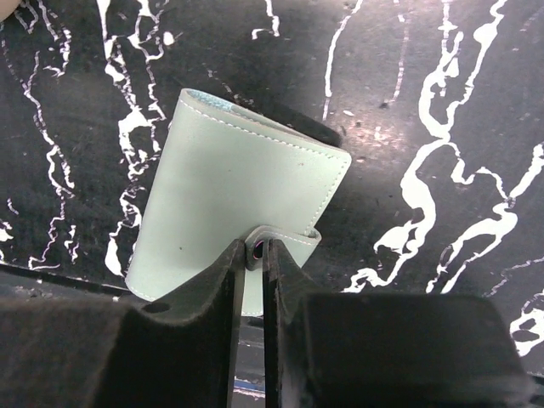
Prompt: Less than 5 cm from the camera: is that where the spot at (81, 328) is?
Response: yes

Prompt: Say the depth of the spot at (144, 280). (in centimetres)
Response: approximately 16 cm

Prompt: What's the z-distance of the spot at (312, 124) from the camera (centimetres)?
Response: approximately 15 cm

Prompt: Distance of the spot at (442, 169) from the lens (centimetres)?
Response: approximately 15 cm

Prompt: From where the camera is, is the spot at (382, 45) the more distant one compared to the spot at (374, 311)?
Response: yes

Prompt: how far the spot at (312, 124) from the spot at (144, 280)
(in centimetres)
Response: approximately 11 cm

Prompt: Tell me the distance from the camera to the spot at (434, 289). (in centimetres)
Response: approximately 19 cm

